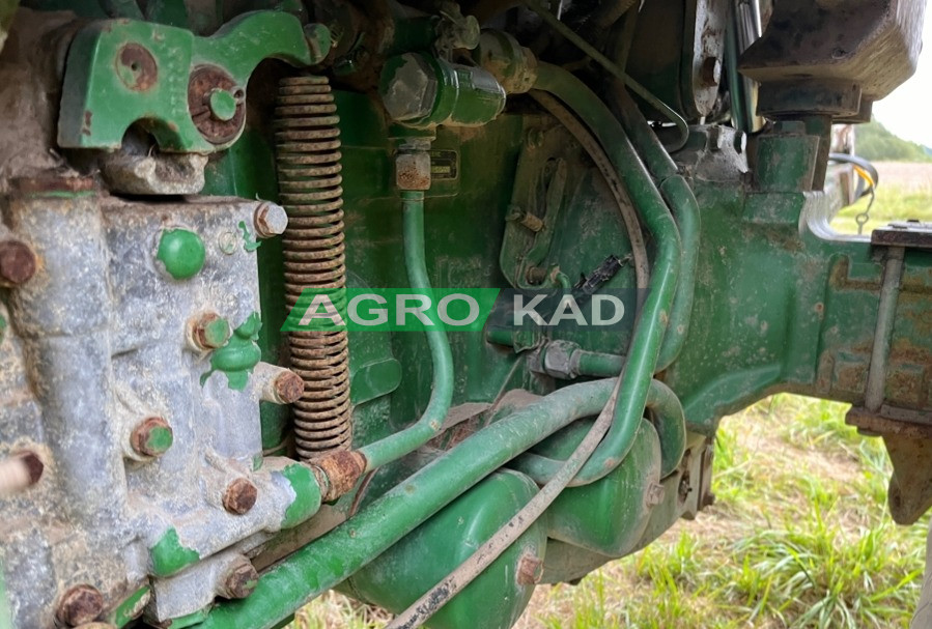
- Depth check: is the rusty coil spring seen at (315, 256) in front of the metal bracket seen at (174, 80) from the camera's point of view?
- No
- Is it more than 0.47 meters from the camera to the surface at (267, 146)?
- Yes
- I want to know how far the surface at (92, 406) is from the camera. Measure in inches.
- ~22.1 inches
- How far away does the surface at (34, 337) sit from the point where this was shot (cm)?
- ~54.5 centimeters
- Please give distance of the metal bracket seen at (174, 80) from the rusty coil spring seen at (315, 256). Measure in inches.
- ~6.8 inches
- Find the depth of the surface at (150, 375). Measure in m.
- ~0.594 meters
